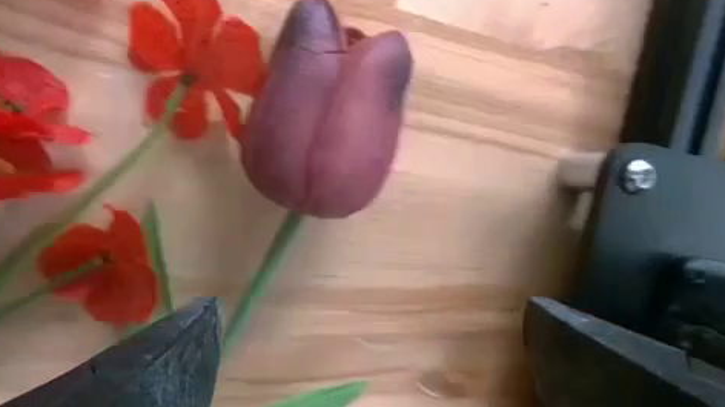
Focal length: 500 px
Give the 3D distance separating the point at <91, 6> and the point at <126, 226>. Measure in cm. About 5.4 centimeters.
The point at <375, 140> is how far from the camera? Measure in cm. About 11.8 centimeters.
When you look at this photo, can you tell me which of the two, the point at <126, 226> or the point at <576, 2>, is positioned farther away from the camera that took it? The point at <576, 2>.
